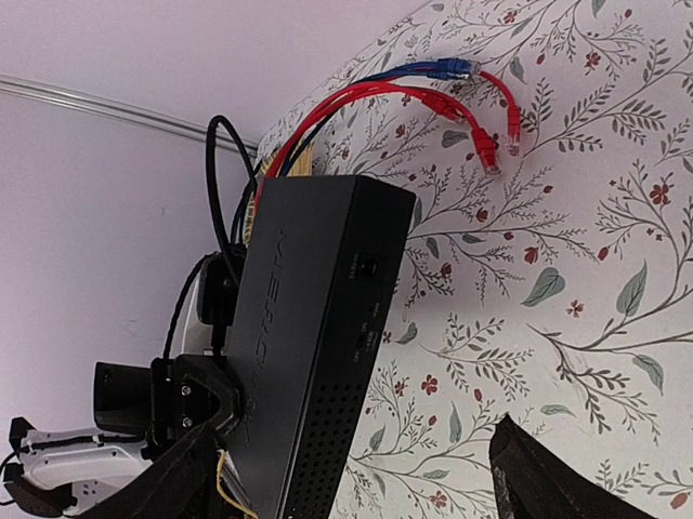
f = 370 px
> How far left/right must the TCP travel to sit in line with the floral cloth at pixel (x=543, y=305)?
12.5cm to the right
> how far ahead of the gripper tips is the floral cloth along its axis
11.8cm
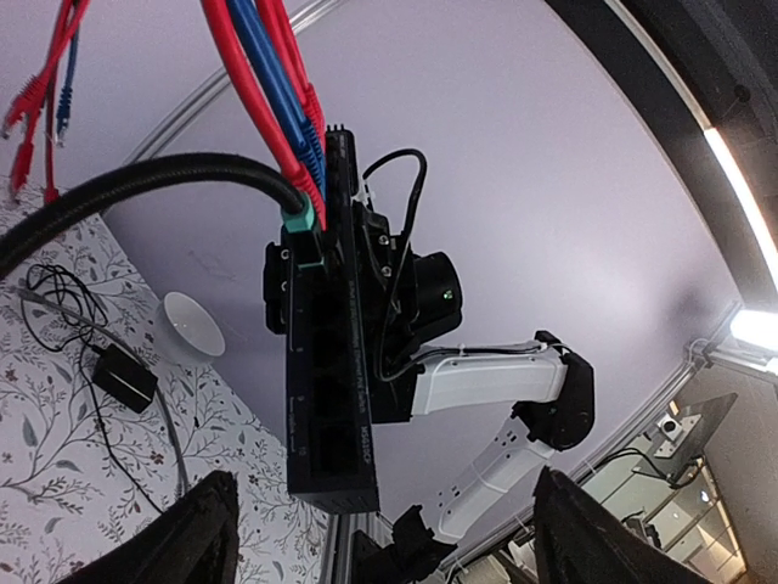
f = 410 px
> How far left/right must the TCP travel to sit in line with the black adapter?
29.0cm to the left
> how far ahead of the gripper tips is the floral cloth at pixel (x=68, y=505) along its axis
7.4cm
